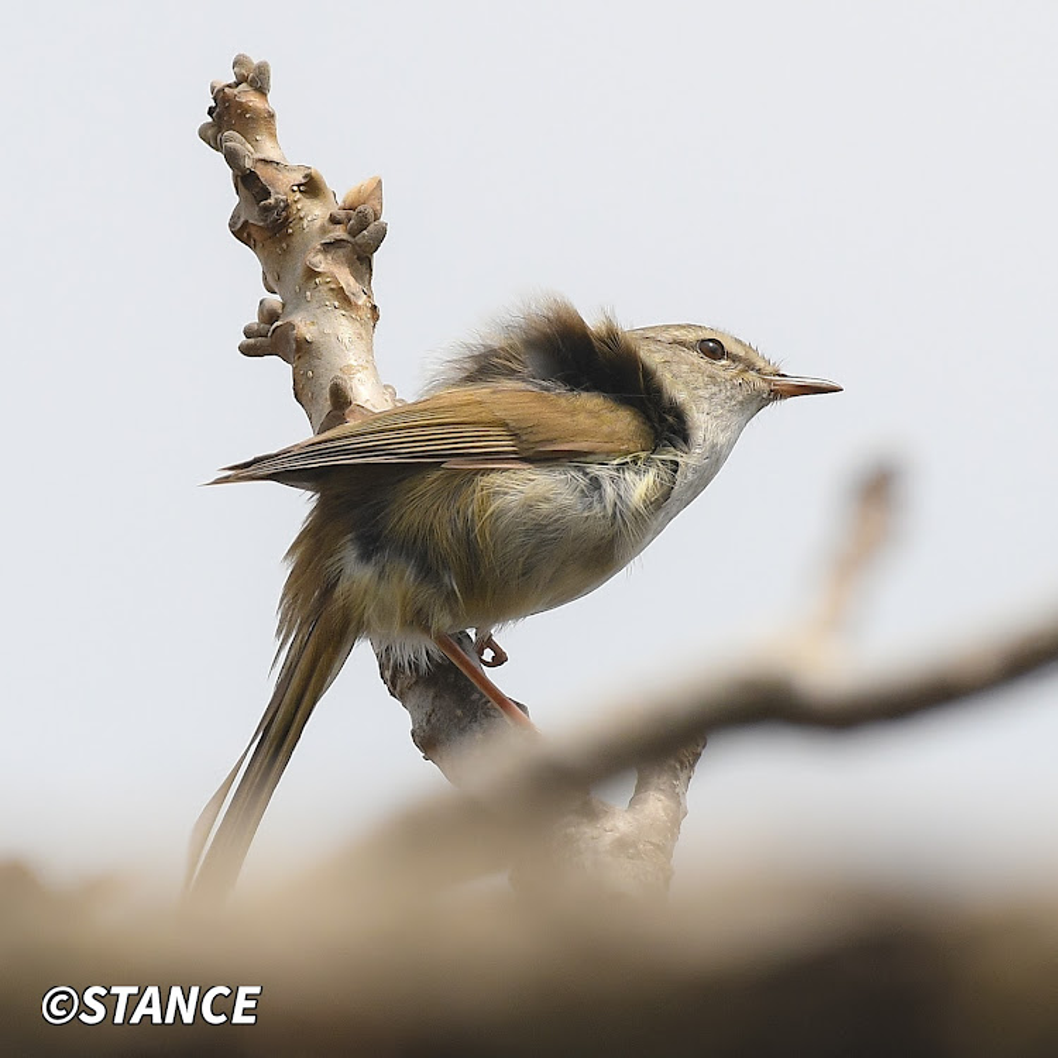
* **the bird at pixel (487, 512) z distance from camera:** 0.281 m
